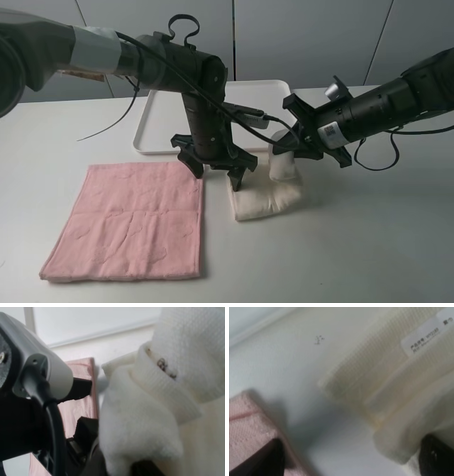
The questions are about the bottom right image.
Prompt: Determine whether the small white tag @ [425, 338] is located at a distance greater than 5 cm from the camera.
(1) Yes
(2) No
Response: 1

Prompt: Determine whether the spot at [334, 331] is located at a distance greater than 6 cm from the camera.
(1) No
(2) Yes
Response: 2

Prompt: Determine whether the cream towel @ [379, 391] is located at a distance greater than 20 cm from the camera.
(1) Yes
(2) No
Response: 2

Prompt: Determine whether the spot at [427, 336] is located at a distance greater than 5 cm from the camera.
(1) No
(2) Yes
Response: 2

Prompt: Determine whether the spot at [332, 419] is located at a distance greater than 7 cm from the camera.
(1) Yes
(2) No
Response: 1

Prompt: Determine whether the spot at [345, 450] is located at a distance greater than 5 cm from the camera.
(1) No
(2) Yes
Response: 2

